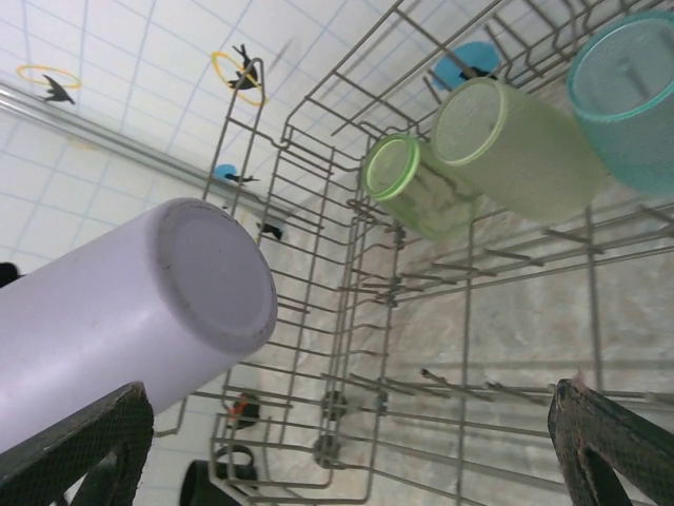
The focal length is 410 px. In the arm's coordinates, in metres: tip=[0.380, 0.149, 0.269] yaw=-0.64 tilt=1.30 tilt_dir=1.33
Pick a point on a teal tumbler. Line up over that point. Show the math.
Teal tumbler: pixel (621, 76)
Spot straight below the gripper: right of the image
Gap right in the image: about 0.067 m (measured parallel to the ground, though from here the point appears left of the landing spot)
Gap up in the image: about 0.160 m
Image right, in the arm's axes = (cos(yaw), sin(yaw)) = (cos(-0.64), sin(-0.64)) = (0.802, -0.597)
Image up, in the arm's axes = (-sin(yaw), cos(yaw)) = (0.597, 0.802)
Move = gap right * image right + gap up * image up = 0.067 * (0.802, -0.597) + 0.160 * (0.597, 0.802) = (0.149, 0.088) m
Goal = tip + move = (0.380, 0.149) + (0.149, 0.088) = (0.529, 0.237) m
Distance to move = sqrt(0.149^2 + 0.088^2) = 0.173 m
Lined up before the move (within 0.02 m)? 0.173 >= 0.02, so no
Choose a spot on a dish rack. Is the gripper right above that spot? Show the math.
Dish rack: pixel (405, 389)
Spot straight below the gripper: right of the image
Gap right in the image: about -0.246 m
Gap up in the image: about 0.118 m
Image right, in the arm's axes = (cos(yaw), sin(yaw)) = (cos(-0.64), sin(-0.64)) = (0.802, -0.597)
Image up, in the arm's axes = (-sin(yaw), cos(yaw)) = (0.597, 0.802)
Move = gap right * image right + gap up * image up = -0.246 * (0.802, -0.597) + 0.118 * (0.597, 0.802) = (-0.127, 0.241) m
Goal = tip + move = (0.380, 0.149) + (-0.127, 0.241) = (0.253, 0.390) m
Distance to move = sqrt((-0.127)^2 + 0.241^2) = 0.272 m
Lined up (within 0.02 m)? 0.272 >= 0.02, so no
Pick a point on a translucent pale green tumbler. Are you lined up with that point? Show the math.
Translucent pale green tumbler: pixel (518, 150)
Spot straight below the gripper: right of the image
Gap right in the image: about 0.005 m (measured parallel to the ground, though from here the point appears left of the landing spot)
Gap up in the image: about 0.172 m
Image right, in the arm's axes = (cos(yaw), sin(yaw)) = (cos(-0.64), sin(-0.64)) = (0.802, -0.597)
Image up, in the arm's axes = (-sin(yaw), cos(yaw)) = (0.597, 0.802)
Move = gap right * image right + gap up * image up = 0.005 * (0.802, -0.597) + 0.172 * (0.597, 0.802) = (0.107, 0.135) m
Goal = tip + move = (0.380, 0.149) + (0.107, 0.135) = (0.487, 0.284) m
Distance to move = sqrt(0.107^2 + 0.135^2) = 0.172 m
Lined up (within 0.02 m)? 0.172 >= 0.02, so no
